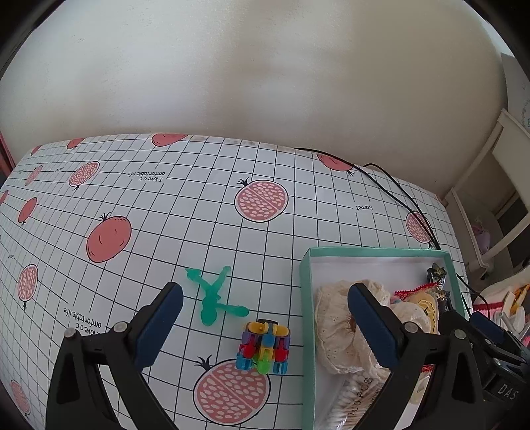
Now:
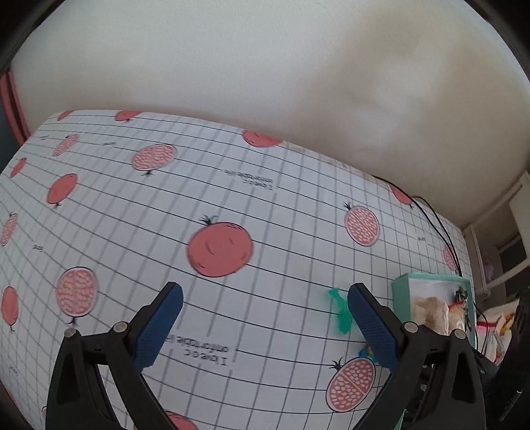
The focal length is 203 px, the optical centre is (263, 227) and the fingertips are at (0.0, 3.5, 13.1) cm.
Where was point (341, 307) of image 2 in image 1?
[205, 292]
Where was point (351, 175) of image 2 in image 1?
[258, 151]
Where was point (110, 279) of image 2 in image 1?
[44, 270]
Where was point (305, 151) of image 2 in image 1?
[208, 139]
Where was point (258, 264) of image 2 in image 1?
[132, 249]
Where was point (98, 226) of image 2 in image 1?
[43, 233]
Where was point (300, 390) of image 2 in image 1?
[162, 382]
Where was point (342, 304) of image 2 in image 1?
[206, 289]
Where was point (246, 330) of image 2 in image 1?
[113, 309]
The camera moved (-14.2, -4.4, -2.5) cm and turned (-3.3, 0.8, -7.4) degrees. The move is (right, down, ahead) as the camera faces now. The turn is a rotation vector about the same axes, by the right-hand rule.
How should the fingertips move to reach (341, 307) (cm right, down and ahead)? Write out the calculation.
Match in image 1: (205, 292)
Lens distortion: too large to triangulate
Depth ≈ 20.2 cm
Right of the camera ≈ 8.7 cm
Down from the camera ≈ 8.9 cm
From the fingertips = (right, down, depth) - fingertips = (8.7, 8.9, 20.2) - (0.0, 3.5, 13.1) = (8.7, 5.4, 7.1) cm
Between the fingers? no
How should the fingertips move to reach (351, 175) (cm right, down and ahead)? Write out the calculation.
Match in image 1: (258, 151)
Lens distortion: too large to triangulate
Depth ≈ 30.8 cm
Right of the camera ≈ 14.7 cm
Down from the camera ≈ -8.7 cm
From the fingertips = (right, down, depth) - fingertips = (14.7, -8.7, 30.8) - (0.0, 3.5, 13.1) = (14.7, -12.2, 17.7) cm
Between the fingers? no
